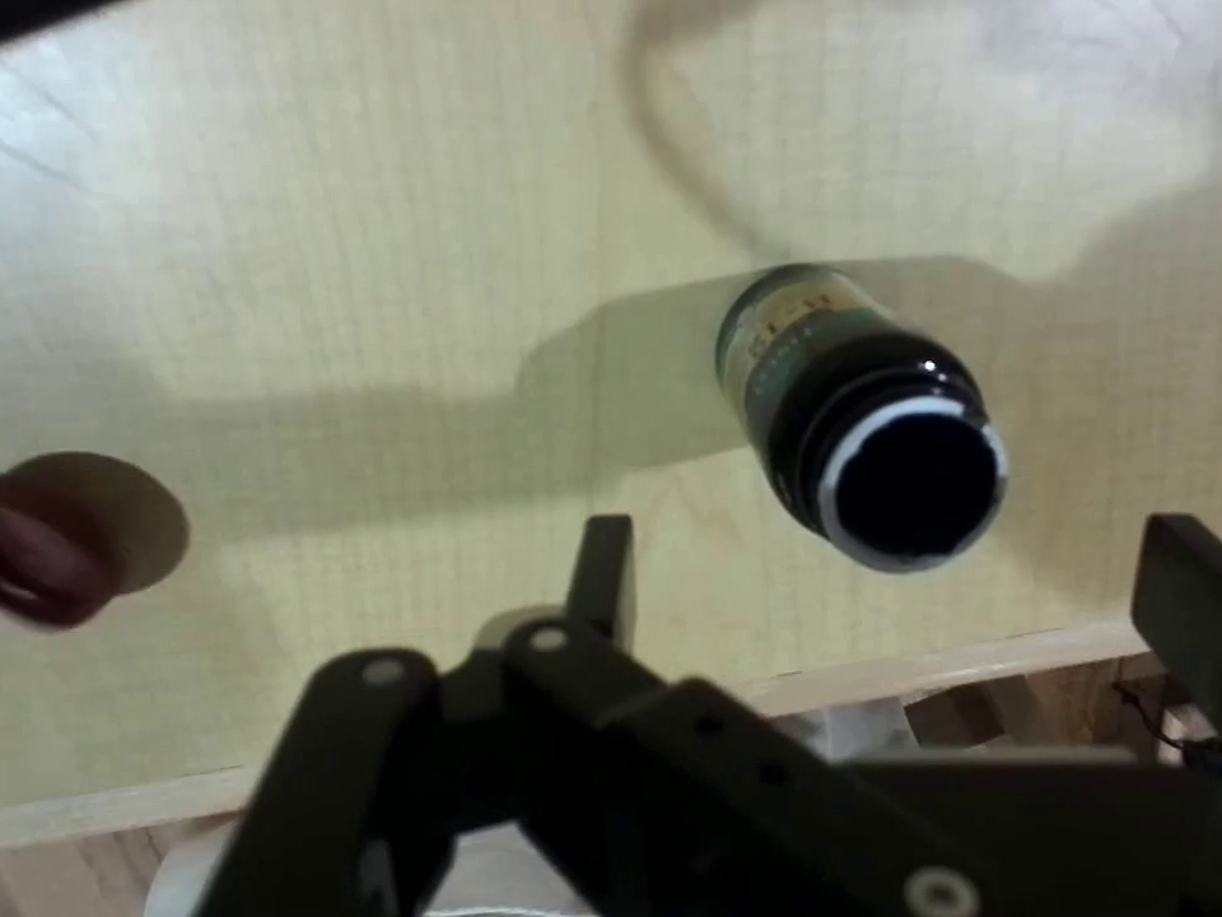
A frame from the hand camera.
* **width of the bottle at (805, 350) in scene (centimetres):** 5
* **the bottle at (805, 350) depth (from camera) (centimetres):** 20
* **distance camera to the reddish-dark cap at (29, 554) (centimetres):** 22
